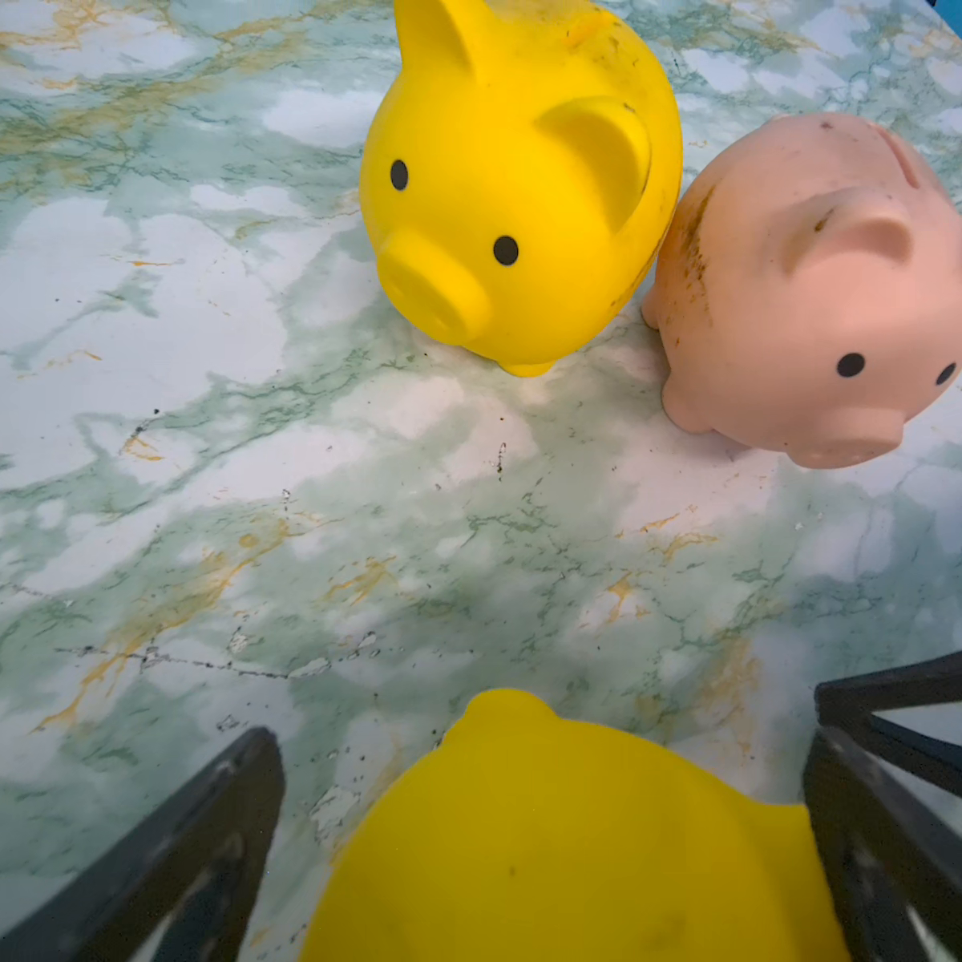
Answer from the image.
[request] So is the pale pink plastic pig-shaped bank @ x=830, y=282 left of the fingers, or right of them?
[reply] Right.
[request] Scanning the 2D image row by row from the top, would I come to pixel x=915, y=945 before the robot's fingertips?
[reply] No.
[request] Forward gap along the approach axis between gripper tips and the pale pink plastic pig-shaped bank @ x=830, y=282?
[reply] Approximately 0.094 meters.
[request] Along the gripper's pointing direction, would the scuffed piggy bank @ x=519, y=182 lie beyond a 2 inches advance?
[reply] Yes.
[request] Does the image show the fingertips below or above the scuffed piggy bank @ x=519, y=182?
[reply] Below.
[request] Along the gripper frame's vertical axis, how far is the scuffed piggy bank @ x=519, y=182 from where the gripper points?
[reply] 0.084 meters up.
